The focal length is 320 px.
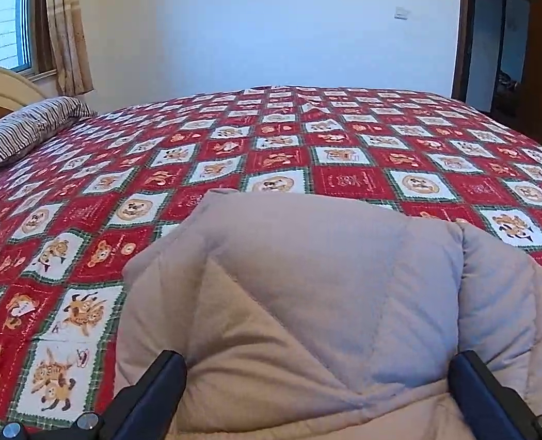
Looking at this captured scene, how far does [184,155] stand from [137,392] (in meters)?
0.529

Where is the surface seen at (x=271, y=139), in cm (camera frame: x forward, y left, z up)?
(58.4, 0.2, 15.2)

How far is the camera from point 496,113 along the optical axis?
10.618 ft

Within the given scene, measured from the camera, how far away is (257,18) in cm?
172.9

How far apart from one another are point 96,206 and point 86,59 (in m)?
1.684

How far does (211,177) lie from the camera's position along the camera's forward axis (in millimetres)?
461

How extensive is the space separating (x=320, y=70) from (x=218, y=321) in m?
2.103

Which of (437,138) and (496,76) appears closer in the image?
(437,138)

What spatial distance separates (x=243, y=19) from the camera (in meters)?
1.726

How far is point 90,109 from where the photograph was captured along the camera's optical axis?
1.266 m

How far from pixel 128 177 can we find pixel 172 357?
18.37 inches

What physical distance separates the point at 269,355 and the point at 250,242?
38 mm

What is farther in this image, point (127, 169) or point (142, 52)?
point (142, 52)

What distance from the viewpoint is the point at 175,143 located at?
2.064 ft

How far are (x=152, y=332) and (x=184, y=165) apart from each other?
44.7 centimetres

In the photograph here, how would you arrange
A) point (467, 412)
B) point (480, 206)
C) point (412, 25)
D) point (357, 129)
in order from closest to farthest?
point (467, 412), point (480, 206), point (357, 129), point (412, 25)

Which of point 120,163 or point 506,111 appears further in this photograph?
point 506,111

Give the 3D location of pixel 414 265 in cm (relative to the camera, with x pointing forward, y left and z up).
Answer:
(9.7, -4.8, -1.5)

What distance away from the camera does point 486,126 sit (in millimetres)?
678

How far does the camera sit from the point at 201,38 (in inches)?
70.08

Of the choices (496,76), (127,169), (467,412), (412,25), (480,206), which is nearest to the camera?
(467,412)

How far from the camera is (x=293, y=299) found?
0.306ft

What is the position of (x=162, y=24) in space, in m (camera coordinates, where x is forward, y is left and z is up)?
(1.702, 0.744, 1.283)
